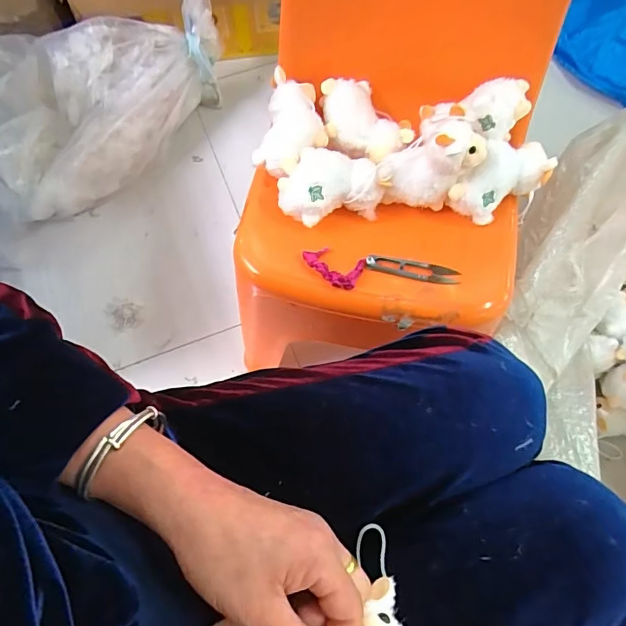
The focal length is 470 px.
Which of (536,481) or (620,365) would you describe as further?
(620,365)

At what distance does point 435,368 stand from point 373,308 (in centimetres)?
17.3

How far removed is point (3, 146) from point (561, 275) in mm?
890

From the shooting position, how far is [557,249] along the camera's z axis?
0.615 m

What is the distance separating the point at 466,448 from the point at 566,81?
41.84 inches

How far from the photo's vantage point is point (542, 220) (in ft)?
2.534

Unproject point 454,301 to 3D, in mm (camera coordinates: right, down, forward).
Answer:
(153, -13, 506)

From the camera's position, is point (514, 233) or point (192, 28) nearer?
point (514, 233)

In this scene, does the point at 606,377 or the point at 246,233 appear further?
the point at 606,377

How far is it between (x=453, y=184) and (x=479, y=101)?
0.090 meters

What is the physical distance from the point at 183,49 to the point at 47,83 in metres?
0.261

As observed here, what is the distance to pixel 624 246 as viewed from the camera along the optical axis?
608mm

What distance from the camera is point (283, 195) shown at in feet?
1.755

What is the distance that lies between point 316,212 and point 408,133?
0.149 meters

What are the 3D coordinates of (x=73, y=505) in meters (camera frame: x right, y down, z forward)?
(-0.149, 0.119, 0.290)

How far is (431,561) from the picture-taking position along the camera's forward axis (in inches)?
12.51

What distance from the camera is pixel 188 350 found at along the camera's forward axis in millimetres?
846

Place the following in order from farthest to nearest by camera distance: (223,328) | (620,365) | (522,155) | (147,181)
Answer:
(147,181), (223,328), (620,365), (522,155)

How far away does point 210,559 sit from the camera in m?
0.251

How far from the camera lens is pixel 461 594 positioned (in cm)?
29.5

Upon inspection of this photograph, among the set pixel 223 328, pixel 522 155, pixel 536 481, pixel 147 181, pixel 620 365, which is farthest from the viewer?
pixel 147 181

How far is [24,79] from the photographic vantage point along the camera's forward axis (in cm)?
80.4

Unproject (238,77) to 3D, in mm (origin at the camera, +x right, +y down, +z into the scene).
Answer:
(-177, -556, 1105)
